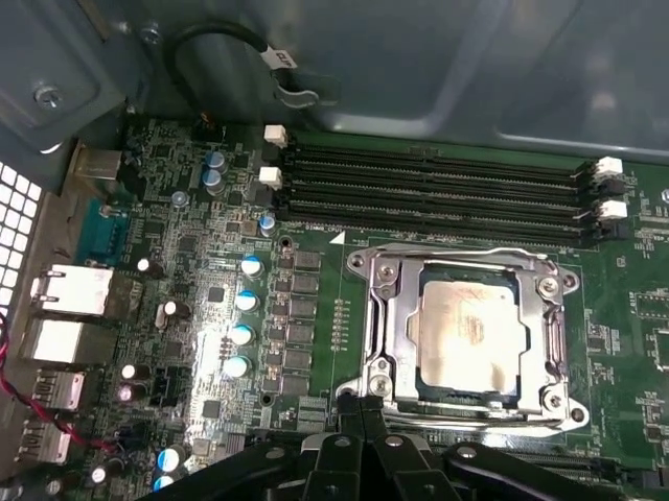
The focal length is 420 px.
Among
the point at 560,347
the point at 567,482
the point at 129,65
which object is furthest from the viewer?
the point at 560,347

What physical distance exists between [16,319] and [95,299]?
0.081 feet

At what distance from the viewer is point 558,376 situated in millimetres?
166

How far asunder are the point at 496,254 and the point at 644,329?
2.81 inches

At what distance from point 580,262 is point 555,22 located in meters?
0.103

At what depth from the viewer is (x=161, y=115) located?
0.646 ft

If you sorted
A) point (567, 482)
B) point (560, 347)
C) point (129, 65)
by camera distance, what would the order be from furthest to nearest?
point (560, 347), point (129, 65), point (567, 482)

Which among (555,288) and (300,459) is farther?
(555,288)

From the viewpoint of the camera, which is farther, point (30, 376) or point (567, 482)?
point (30, 376)

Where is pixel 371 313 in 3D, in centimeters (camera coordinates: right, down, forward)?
(1.6, 2.4, 17.2)

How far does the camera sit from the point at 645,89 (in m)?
0.155

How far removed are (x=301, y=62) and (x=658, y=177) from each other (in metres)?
0.176

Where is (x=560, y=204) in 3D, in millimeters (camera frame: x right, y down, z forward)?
(105, -23, 189)

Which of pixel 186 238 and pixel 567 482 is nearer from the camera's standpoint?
pixel 567 482

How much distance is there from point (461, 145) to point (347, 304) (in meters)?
0.094

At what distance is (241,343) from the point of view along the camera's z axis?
0.535 feet

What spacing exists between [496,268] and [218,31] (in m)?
0.142

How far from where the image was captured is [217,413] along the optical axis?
16.3 cm

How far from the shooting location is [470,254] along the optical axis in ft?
0.597

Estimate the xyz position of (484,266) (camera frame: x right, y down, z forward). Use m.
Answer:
(0.065, 0.005, 0.177)

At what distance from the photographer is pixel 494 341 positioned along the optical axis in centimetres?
16.7

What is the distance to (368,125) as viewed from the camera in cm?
19.7

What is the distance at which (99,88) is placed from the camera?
135 mm
